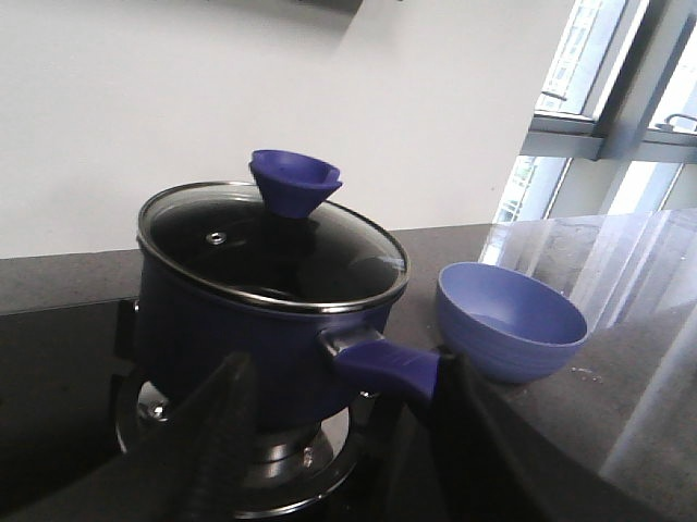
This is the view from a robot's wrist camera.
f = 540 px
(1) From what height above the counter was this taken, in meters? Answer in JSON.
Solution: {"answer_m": 0.297}
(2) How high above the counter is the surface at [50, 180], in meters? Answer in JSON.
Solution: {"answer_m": 0.076}
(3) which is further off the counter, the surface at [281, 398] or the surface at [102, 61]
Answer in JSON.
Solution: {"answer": "surface at [102, 61]"}
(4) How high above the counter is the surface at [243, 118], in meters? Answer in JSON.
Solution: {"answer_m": 0.148}
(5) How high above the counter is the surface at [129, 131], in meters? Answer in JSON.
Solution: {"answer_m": 0.127}
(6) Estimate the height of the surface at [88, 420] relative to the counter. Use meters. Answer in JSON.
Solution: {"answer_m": 0.000}
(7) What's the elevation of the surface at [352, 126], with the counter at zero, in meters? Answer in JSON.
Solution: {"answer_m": 0.148}
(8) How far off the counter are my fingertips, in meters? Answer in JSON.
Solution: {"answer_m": 0.220}
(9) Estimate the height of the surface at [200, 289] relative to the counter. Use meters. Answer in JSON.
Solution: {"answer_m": 0.146}
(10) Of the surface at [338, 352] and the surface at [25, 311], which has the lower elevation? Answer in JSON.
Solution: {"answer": "surface at [25, 311]"}
